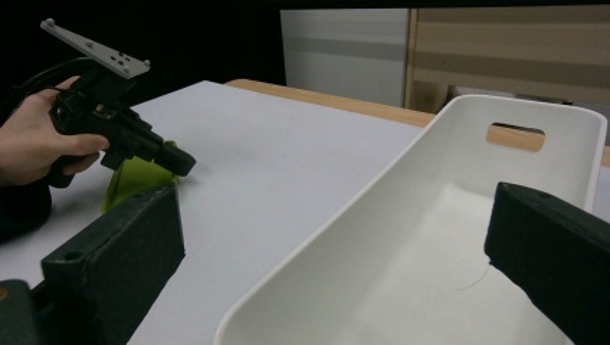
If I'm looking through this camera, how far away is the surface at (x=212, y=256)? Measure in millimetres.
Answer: approx. 266 mm
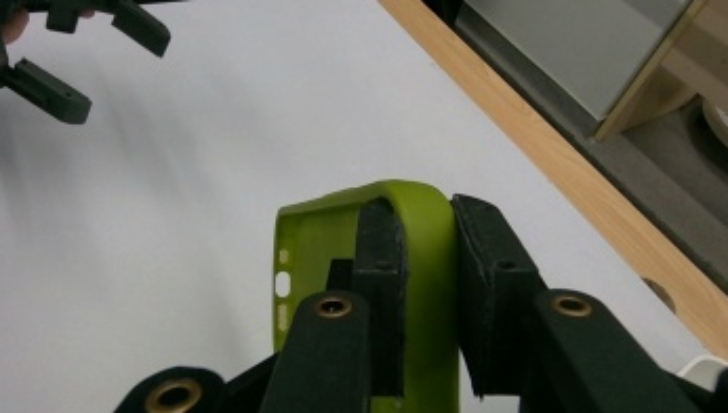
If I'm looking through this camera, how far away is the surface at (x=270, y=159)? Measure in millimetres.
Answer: approx. 425 mm
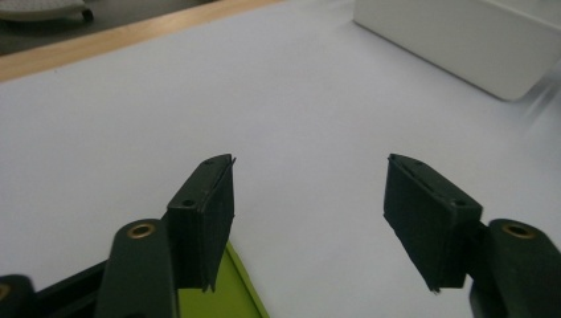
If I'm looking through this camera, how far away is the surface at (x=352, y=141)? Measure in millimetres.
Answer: approx. 292 mm
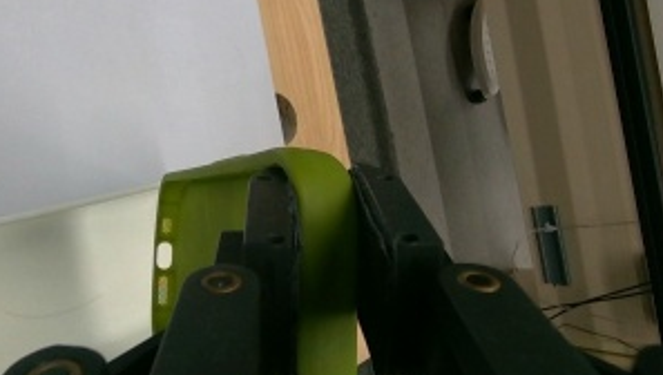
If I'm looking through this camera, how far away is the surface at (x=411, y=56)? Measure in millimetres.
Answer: approx. 1651 mm
